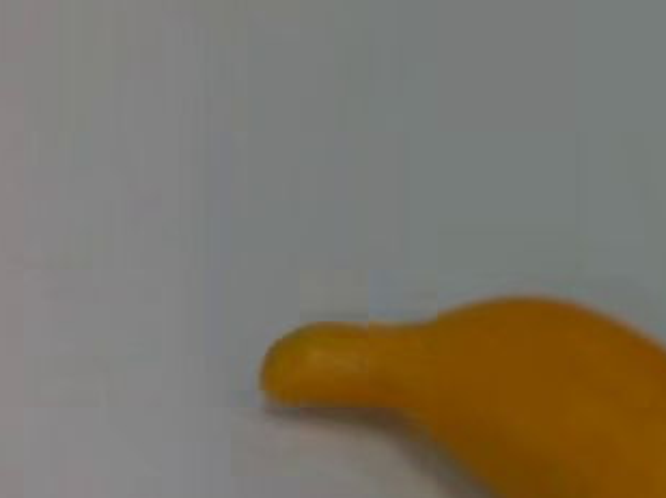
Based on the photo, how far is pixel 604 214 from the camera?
27.7 cm

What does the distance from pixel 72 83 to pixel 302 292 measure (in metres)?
0.088

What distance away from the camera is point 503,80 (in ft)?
1.014

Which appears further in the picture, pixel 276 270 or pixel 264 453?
pixel 276 270

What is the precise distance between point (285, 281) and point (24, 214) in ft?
0.195

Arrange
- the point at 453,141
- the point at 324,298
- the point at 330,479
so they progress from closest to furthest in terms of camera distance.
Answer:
the point at 330,479 → the point at 324,298 → the point at 453,141

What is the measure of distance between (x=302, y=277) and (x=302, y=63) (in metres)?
0.070

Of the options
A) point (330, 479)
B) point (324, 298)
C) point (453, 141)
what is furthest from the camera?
point (453, 141)

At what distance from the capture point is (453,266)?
269 millimetres

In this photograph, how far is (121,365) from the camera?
10.06 inches

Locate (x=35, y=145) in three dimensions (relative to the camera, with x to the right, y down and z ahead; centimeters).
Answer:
(-6.6, -2.3, 30.0)

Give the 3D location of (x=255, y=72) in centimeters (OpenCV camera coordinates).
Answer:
(-1.8, -4.2, 31.5)

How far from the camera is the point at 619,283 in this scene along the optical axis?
0.264 m

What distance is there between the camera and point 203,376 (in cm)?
25.3

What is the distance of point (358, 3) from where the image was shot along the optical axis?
33.2 cm

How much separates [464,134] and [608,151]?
3.3 cm

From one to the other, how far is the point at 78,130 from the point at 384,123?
2.73 inches

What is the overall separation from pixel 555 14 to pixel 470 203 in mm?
71

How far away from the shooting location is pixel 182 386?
0.252 meters

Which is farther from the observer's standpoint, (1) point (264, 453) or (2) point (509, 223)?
(2) point (509, 223)

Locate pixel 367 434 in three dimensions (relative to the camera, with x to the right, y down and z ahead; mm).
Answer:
(6, 34, 242)

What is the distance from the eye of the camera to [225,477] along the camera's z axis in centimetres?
23.8

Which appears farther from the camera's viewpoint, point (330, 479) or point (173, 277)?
point (173, 277)
